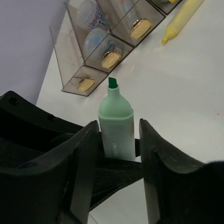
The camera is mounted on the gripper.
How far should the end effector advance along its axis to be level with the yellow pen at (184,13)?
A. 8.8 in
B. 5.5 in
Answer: A.
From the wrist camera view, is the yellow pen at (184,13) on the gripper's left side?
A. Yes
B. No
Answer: B.
